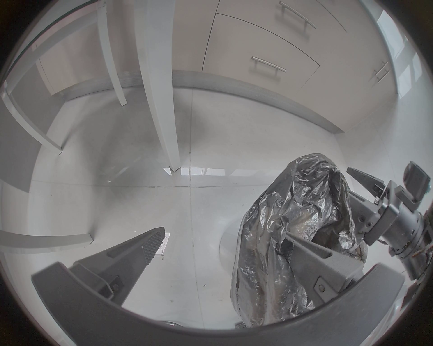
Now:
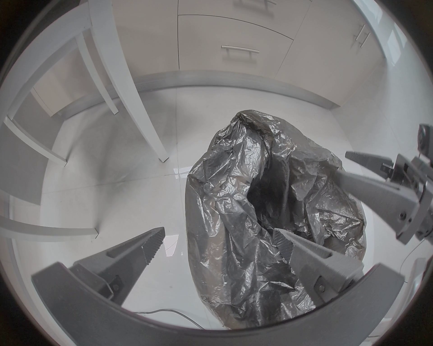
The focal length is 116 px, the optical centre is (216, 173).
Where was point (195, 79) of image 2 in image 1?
[214, 84]
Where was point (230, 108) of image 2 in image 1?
[245, 121]
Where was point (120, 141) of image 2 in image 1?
[125, 139]
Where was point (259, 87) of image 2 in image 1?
[274, 103]
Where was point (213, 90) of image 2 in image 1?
[230, 99]
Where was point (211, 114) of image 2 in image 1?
[226, 125]
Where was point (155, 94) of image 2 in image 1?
hidden
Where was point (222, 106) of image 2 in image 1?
[237, 118]
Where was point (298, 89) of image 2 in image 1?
[310, 111]
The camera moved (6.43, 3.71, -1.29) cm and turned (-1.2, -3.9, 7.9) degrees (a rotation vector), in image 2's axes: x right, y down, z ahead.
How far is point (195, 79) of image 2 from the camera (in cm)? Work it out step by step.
In image 1: (214, 84)
Lens distortion: too large to triangulate
Depth by eye ≈ 46.7 cm
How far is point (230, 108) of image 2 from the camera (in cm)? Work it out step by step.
In image 1: (245, 121)
Lens distortion: too large to triangulate
Depth by eye ≈ 46.9 cm
